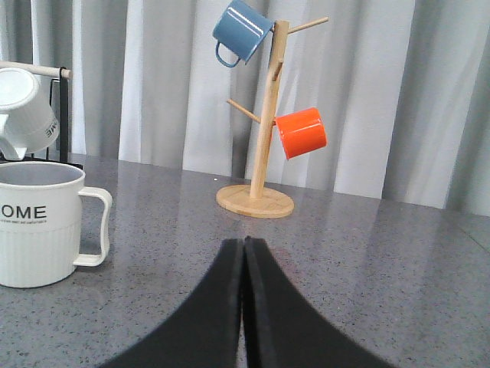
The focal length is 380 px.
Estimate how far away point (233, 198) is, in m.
0.61
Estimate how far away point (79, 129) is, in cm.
79.1
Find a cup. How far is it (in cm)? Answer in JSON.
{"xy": [41, 193], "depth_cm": 31.5}
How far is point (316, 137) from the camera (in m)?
0.58
